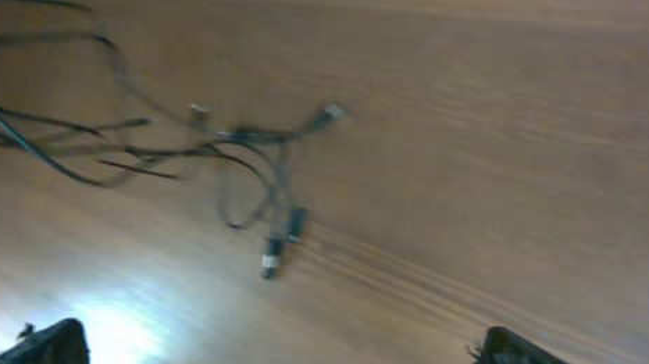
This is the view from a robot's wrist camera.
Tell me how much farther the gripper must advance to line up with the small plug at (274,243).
34.2 centimetres

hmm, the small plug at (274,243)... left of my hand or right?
left

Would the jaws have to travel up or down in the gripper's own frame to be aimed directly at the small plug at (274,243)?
down

